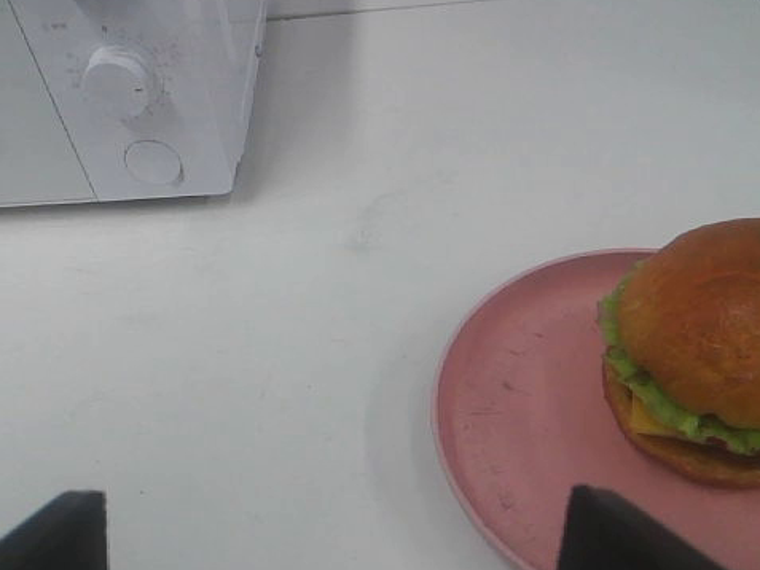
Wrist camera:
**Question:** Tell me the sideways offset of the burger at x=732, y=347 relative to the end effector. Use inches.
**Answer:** Right by 6.2 in

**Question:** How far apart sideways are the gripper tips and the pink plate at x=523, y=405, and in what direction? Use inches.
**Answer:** Right by 4.1 in

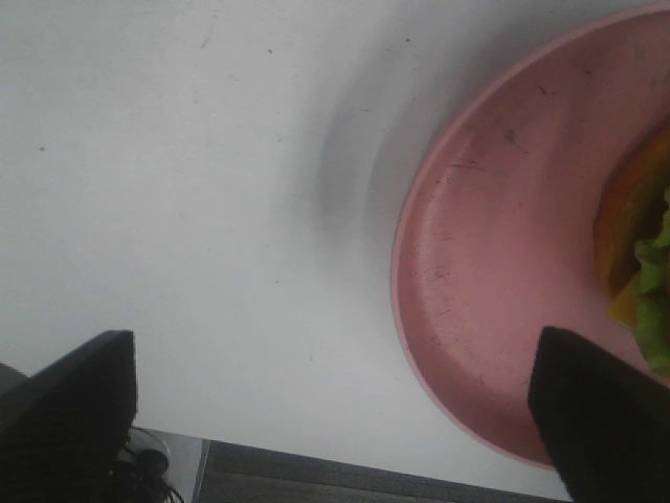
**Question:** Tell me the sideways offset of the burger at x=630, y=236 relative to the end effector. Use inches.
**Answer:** Right by 4.6 in

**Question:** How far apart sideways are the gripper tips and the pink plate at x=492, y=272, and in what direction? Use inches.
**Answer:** Right by 3.0 in

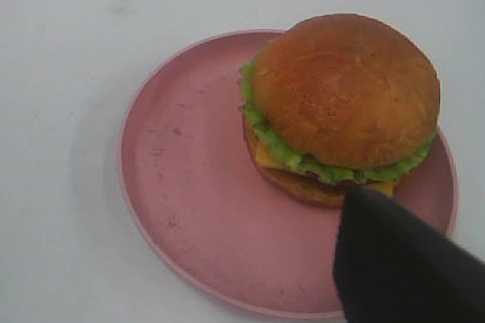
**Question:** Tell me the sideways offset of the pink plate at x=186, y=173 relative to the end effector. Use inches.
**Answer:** Right by 0.8 in

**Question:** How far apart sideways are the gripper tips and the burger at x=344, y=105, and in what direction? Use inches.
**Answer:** Right by 4.0 in

